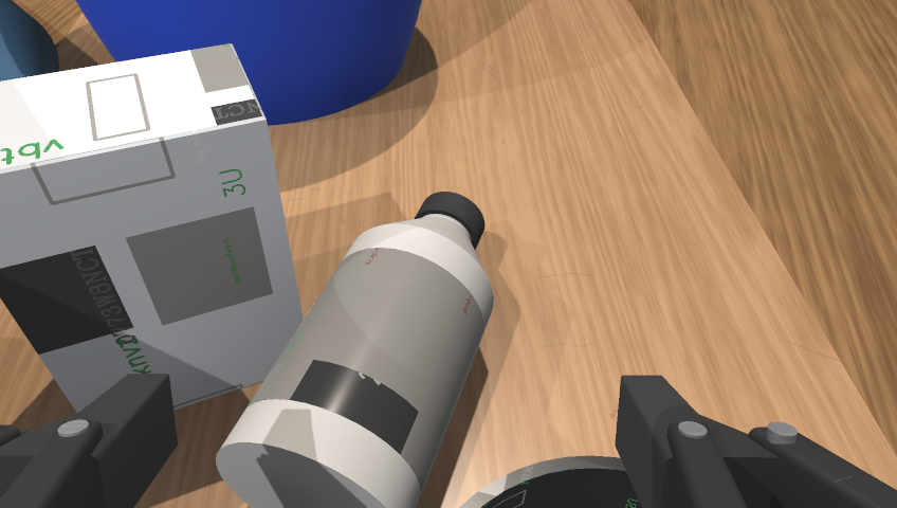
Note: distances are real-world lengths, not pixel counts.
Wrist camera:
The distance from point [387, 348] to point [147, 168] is 8.7 cm.
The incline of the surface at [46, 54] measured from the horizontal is 77 deg.
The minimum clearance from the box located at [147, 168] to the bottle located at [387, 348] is 0.4 cm.
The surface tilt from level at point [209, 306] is 90 deg.
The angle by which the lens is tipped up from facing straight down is 45 deg.
